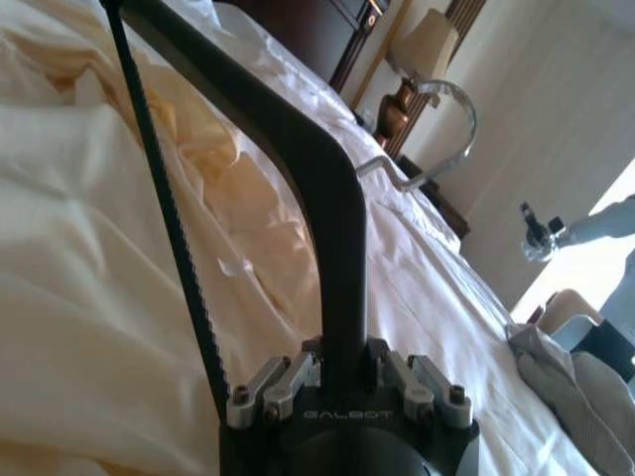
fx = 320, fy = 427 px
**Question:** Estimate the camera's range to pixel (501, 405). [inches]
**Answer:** 20

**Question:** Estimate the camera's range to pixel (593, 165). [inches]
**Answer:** 105

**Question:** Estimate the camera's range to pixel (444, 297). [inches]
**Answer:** 29

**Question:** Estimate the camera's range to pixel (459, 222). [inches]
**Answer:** 117

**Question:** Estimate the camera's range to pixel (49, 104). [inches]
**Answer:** 12

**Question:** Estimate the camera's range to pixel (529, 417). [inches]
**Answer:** 22

